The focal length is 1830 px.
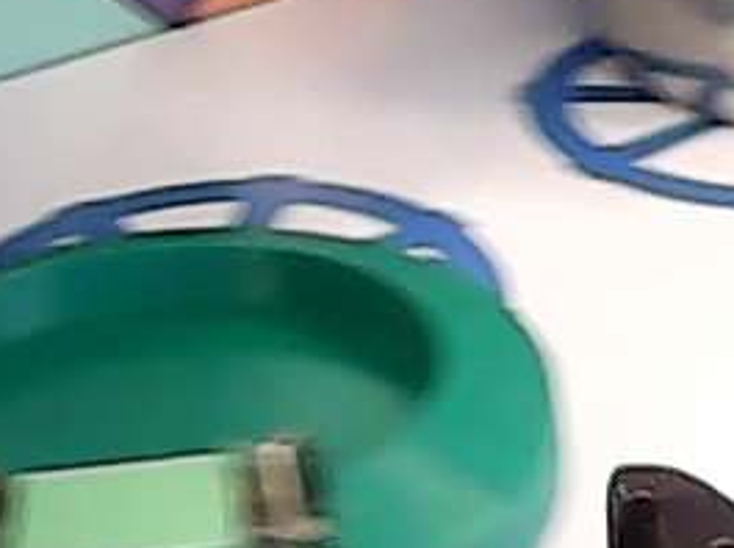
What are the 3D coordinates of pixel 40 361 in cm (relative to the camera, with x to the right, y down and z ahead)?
(-4.9, 1.3, 27.3)

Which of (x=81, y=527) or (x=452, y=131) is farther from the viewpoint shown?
(x=452, y=131)

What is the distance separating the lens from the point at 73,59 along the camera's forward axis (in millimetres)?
410

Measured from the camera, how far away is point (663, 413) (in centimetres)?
25.6

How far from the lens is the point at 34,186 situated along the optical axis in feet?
1.151

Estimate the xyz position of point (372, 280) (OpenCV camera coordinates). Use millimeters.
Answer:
(1, 1, 265)

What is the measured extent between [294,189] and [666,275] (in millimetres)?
75

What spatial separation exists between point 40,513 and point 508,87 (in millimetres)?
219

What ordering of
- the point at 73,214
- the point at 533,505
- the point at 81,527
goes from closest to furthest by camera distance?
1. the point at 81,527
2. the point at 533,505
3. the point at 73,214

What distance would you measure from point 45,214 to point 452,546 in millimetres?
156

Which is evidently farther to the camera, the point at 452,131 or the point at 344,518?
the point at 452,131

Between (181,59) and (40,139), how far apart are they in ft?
0.144

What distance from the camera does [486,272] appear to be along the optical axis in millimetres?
294

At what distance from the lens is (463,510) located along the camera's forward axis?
0.693ft

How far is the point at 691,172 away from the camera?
0.321 meters

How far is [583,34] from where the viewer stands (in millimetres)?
383

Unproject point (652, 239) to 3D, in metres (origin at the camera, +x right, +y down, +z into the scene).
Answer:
(0.048, -0.006, 0.303)

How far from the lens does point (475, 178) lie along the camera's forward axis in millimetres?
330

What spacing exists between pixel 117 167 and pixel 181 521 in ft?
0.658

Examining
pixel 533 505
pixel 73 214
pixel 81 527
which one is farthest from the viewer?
pixel 73 214

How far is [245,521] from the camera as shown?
0.517 feet

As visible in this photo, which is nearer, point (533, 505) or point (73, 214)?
point (533, 505)
